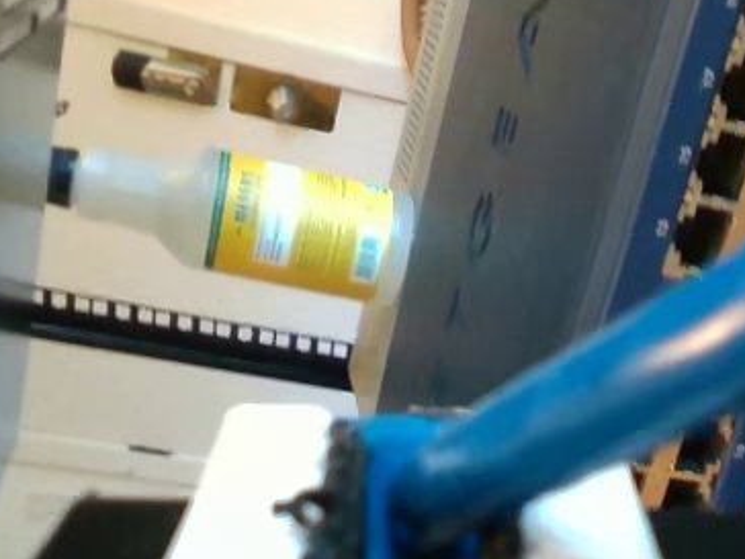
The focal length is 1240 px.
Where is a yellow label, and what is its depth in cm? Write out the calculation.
Position in the image: (301, 228)
Edges: (216, 209), (388, 245)
Apparent size = √((388 - 216)² + (245 - 209)²) = 176 px
True size ≈ 9.7 cm
Distance = focal length · true size / apparent size = 1240 · 9.7 / 176 = 68.3 cm
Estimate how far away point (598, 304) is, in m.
0.251
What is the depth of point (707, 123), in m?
0.237
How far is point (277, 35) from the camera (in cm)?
248.4
